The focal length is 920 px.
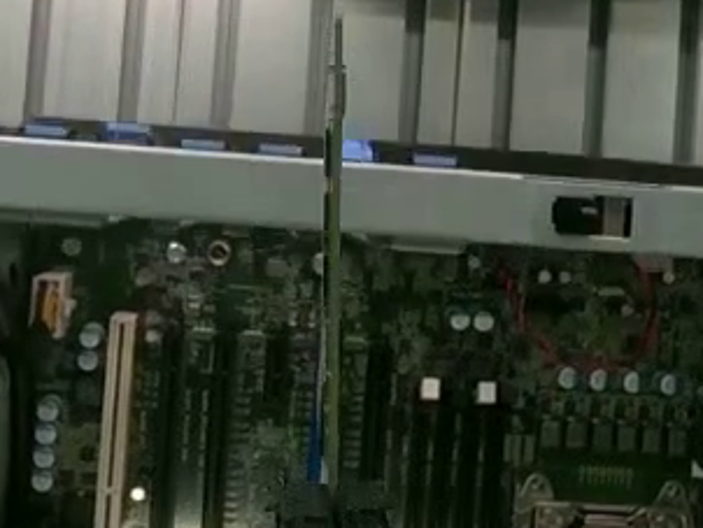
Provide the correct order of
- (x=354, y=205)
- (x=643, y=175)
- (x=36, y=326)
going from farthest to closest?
(x=643, y=175)
(x=36, y=326)
(x=354, y=205)

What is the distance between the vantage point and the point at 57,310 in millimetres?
337

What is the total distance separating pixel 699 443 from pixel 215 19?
0.868 feet

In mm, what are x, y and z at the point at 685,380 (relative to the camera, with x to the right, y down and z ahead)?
(135, 46, 389)

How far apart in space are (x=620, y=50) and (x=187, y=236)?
0.202 metres

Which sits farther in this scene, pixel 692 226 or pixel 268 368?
pixel 268 368

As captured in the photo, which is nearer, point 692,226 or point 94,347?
point 692,226

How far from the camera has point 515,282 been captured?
0.378 meters

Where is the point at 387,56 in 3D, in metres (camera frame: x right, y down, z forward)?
(0.015, -0.089, 0.387)

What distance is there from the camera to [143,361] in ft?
1.194

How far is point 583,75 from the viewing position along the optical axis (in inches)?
15.61

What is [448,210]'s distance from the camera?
0.222m

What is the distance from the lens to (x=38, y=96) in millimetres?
369

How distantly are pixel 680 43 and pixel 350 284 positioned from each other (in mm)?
180

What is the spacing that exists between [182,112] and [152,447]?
0.137m

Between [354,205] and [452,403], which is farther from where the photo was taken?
[452,403]

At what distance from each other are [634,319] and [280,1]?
0.645 feet

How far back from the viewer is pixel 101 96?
37.3 cm

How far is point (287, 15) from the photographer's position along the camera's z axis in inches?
14.93

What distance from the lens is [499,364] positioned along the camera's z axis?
380 mm

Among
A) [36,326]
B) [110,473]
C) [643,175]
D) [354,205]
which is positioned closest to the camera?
[354,205]

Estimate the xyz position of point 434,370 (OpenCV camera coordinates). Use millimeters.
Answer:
(32, 42, 375)

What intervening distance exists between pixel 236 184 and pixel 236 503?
196 millimetres
